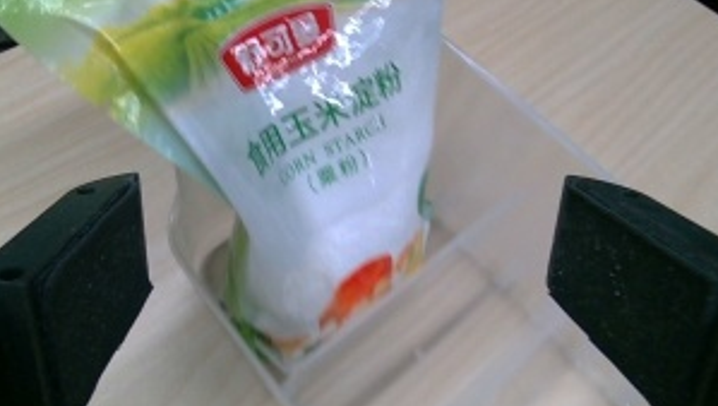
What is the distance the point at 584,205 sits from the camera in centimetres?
9.5

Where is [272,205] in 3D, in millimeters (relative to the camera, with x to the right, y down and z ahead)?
(-28, 1, 168)

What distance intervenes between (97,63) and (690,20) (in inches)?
17.70

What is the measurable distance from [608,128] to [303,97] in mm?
258

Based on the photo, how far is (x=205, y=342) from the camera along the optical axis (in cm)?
24.1

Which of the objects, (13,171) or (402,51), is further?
(13,171)

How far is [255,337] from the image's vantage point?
198mm

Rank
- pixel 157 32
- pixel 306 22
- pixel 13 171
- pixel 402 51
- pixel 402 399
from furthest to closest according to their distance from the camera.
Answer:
pixel 13 171
pixel 402 399
pixel 402 51
pixel 306 22
pixel 157 32

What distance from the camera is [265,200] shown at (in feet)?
0.544

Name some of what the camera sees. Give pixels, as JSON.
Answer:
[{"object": "clear plastic box", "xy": [476, 383]}]

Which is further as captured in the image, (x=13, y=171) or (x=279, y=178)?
(x=13, y=171)

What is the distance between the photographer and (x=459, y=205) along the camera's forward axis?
27.9 centimetres

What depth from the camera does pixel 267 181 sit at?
16.5 cm

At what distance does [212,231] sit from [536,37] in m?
0.273

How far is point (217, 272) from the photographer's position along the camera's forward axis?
258mm

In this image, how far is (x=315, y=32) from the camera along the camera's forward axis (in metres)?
0.166

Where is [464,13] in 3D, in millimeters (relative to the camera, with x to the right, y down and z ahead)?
(76, -138, 386)

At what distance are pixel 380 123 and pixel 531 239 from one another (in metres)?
0.109
